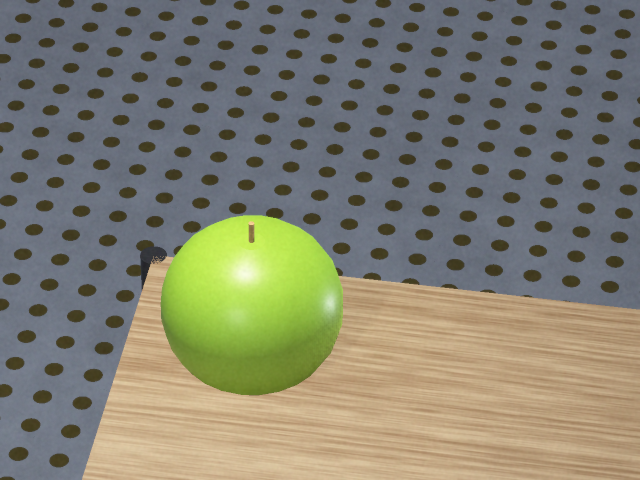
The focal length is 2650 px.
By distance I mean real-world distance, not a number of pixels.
Between pixel (451, 117) and pixel (119, 9), the distance is 1.7ft.
Between pixel (110, 362) and pixel (510, 367), the distance is 6.3ft.
Between pixel (251, 226) and pixel (538, 294), the distance is 6.8ft.
